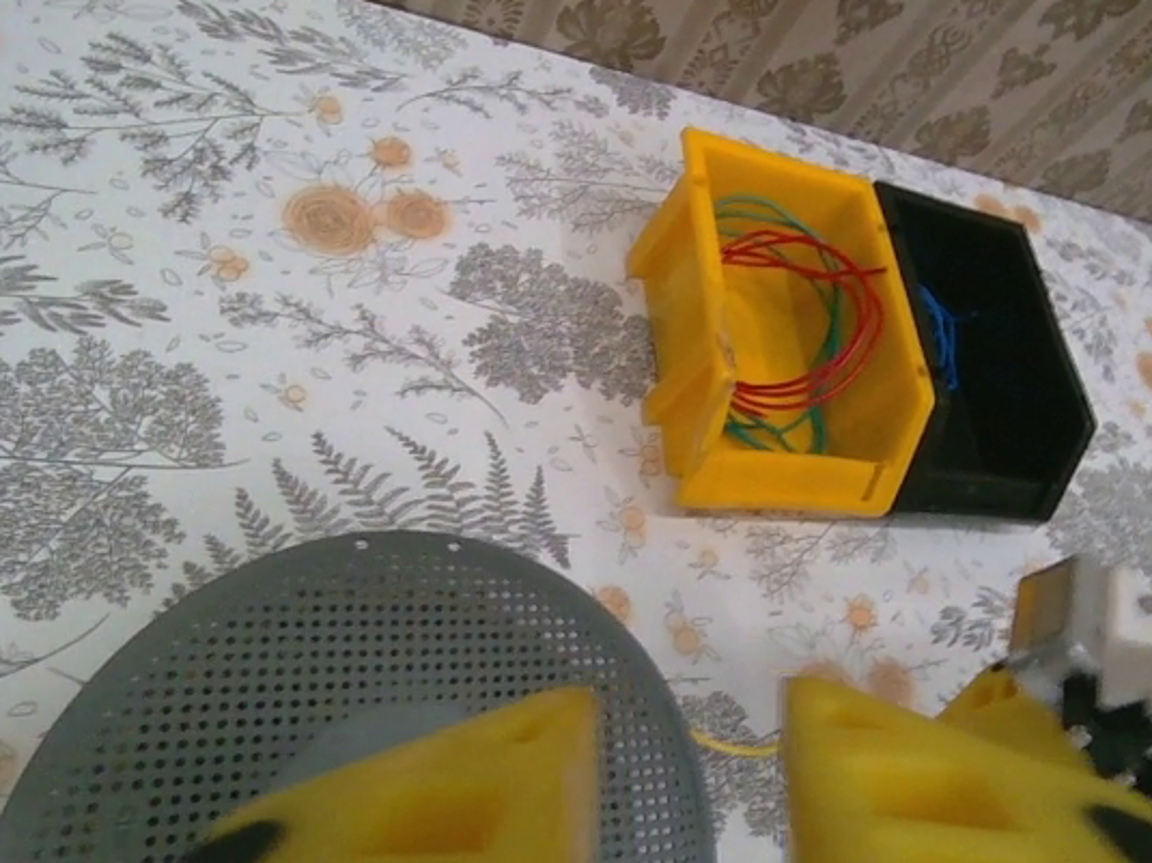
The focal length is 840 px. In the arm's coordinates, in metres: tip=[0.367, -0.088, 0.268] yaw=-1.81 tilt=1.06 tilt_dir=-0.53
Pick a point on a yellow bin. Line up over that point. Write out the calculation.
Yellow bin: pixel (718, 338)
Spot straight below the gripper: (353, 857)
Error right in the image ~ 0.104 m
Error up in the image ~ 0.195 m
Image right, in the arm's axes = (cos(yaw), sin(yaw)) = (cos(-1.81), sin(-1.81)) = (-0.237, -0.972)
Image up, in the arm's axes = (-sin(yaw), cos(yaw)) = (0.972, -0.237)
Move = error right * image right + error up * image up = 0.104 * (-0.237, -0.972) + 0.195 * (0.972, -0.237) = (0.165, -0.147) m
New position = tip + move = (0.367, -0.088) + (0.165, -0.147) = (0.532, -0.235) m
Length of the move = sqrt(0.165**2 + (-0.147)**2) = 0.221 m
Lined up before the move (within 0.02 m)? 0.221 >= 0.02, so no
